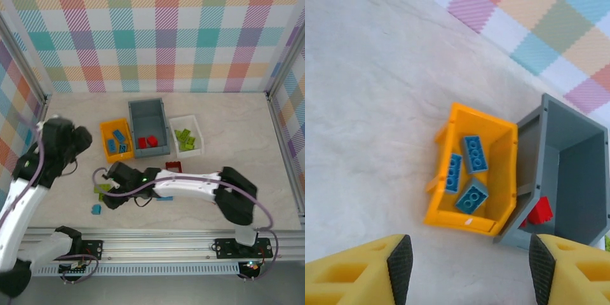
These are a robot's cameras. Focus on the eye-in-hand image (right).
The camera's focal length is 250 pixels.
### How far must the jaws travel forward to reach the level of the orange-yellow bin located at (460, 221), in cm?
21.4

### Still short of the grey-blue bin located at (580, 171) after the jaws advance 52 cm straight ahead? Write 1 for yes and 0 for no.
0

### Is the orange-yellow bin located at (460, 221) leftward or rightward of the gripper?
left

### What left-right shift would put the TCP in line with the grey-blue bin located at (580, 171), in cm? Positive means right.
+21.4

